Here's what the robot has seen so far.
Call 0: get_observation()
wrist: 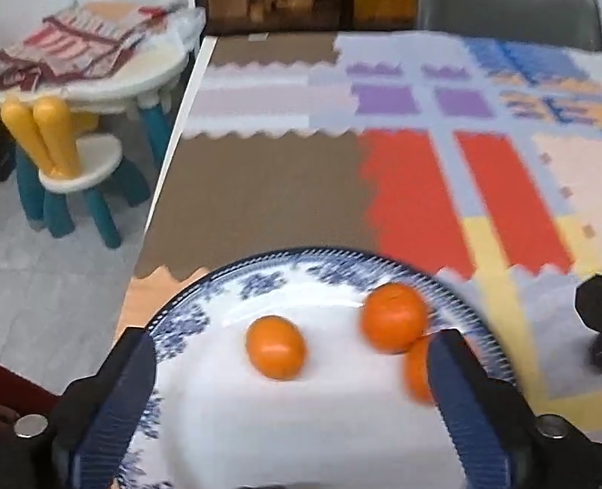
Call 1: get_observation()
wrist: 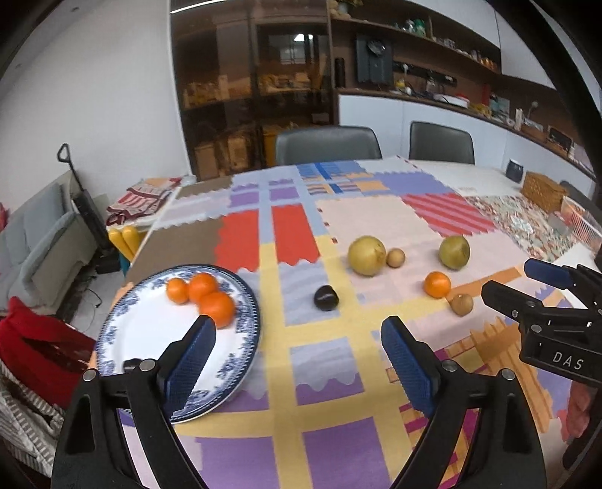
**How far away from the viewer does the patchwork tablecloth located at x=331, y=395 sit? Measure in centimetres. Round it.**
17 centimeters

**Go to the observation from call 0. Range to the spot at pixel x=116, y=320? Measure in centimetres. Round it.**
112 centimeters

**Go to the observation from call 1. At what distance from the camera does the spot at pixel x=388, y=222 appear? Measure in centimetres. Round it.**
38 centimeters

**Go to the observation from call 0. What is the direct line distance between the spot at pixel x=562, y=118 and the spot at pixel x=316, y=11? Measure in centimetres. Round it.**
97 centimeters

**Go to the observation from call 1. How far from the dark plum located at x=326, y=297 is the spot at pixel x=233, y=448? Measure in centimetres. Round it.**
17 centimeters

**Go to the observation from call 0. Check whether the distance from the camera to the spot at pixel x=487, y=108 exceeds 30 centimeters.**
yep

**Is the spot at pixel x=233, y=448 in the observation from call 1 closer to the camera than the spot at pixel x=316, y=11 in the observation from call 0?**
yep

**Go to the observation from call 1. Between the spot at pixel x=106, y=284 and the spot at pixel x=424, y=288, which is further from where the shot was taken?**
the spot at pixel x=106, y=284

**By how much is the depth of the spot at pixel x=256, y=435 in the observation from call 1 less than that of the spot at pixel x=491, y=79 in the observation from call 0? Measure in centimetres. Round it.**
35 centimeters

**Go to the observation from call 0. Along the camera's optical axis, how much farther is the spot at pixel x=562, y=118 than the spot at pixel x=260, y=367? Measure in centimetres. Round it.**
21 centimeters

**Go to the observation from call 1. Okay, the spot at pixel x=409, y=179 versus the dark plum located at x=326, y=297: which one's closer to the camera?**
the dark plum located at x=326, y=297

